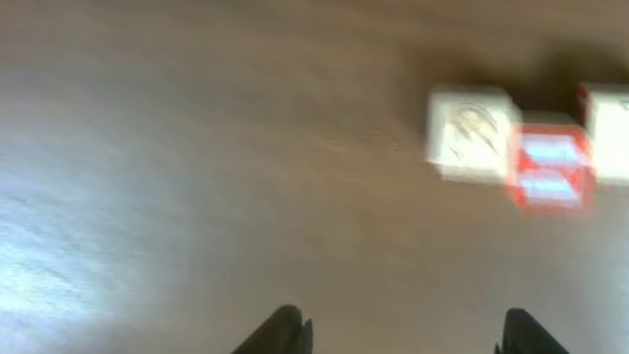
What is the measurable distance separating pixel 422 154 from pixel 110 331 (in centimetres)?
19.3

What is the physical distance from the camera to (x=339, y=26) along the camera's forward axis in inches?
9.31

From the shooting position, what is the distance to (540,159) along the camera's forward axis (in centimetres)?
20.3

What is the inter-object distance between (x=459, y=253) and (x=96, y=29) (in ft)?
0.649

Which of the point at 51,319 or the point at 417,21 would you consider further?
the point at 51,319

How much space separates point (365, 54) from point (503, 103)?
0.219 ft

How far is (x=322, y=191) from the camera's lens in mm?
262

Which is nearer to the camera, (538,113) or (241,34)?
(538,113)

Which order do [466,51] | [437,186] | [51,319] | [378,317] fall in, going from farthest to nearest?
[51,319], [378,317], [437,186], [466,51]

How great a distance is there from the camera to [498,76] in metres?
0.226

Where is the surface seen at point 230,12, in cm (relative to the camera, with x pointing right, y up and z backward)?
(-3.7, 7.3, -24.7)

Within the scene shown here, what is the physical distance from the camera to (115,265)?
301 mm

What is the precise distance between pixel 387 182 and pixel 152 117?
115 millimetres

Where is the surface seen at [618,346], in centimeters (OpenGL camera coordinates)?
(14.5, -8.2, -24.9)

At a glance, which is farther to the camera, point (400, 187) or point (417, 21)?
point (400, 187)

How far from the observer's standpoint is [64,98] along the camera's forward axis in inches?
10.99

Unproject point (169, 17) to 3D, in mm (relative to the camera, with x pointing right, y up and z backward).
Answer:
(-64, 72, -254)

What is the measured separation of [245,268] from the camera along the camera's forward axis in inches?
11.19

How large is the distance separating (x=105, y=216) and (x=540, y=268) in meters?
0.215

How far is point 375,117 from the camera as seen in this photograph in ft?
0.803

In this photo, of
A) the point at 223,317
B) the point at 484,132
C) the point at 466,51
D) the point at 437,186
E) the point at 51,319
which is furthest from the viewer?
the point at 51,319

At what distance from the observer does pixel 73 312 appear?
31.7 cm
